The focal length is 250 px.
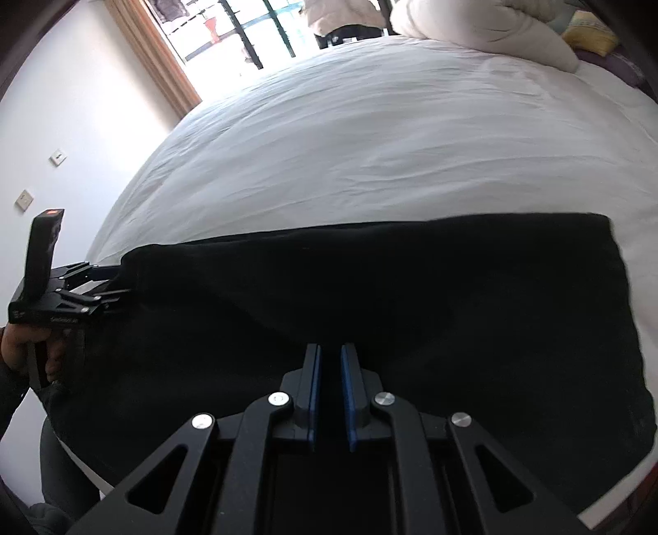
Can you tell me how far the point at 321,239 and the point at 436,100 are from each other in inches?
10.91

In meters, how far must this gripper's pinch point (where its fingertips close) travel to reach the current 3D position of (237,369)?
0.054

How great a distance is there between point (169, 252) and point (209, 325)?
0.087 metres

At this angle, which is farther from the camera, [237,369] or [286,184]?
[286,184]

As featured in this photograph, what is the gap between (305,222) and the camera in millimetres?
179

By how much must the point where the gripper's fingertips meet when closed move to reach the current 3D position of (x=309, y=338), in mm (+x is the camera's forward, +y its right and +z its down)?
(1, -11, -8)

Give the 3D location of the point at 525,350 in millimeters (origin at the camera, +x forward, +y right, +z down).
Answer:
(93, 96, 33)

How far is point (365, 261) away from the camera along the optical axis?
134 mm

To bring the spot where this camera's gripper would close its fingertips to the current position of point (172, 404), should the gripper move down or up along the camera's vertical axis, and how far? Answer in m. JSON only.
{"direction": "down", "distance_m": 0.042}

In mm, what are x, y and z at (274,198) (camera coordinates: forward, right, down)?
(208, -47, -73)

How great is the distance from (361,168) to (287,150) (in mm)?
105

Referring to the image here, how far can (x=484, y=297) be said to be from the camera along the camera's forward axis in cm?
11.4

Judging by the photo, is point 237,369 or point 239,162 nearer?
point 237,369

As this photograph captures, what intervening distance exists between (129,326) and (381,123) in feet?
1.082

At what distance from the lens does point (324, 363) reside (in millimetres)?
120

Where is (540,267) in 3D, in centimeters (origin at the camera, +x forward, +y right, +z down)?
(10.9, 12.2, -0.9)

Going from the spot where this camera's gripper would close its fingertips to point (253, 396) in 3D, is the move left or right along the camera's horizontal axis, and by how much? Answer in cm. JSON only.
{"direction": "left", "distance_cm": 4.0}

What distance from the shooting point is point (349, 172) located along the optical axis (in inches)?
7.85

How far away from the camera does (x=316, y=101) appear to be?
13.21 inches

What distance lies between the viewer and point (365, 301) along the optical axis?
0.129 metres

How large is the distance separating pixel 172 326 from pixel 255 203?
0.126m

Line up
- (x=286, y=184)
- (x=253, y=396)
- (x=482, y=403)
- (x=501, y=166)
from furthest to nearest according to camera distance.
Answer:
(x=286, y=184), (x=501, y=166), (x=253, y=396), (x=482, y=403)

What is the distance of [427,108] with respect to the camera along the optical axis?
239mm

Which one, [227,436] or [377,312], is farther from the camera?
[377,312]

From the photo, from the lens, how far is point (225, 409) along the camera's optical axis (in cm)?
12.0

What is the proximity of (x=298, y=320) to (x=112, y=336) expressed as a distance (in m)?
0.207

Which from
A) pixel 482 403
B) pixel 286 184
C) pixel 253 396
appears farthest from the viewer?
pixel 286 184
